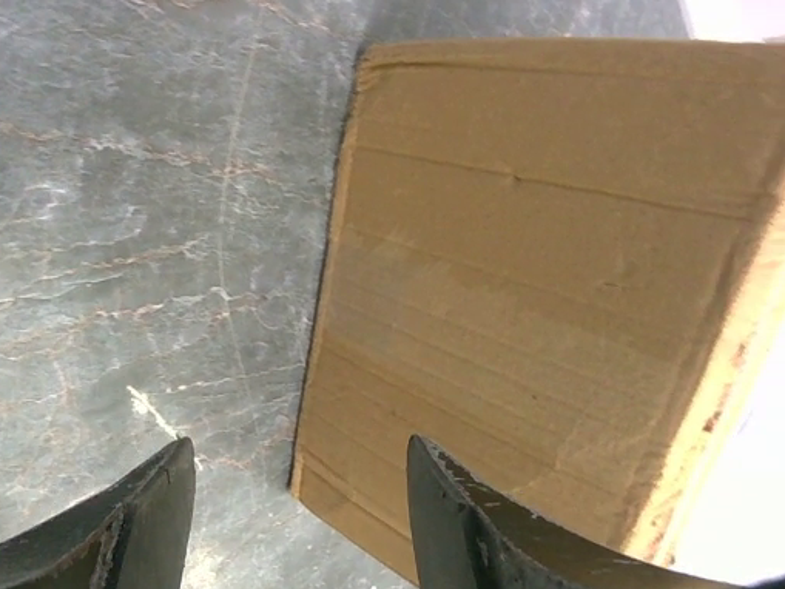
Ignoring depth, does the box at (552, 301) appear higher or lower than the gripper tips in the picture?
higher
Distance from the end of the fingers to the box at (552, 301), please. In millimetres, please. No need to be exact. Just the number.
120
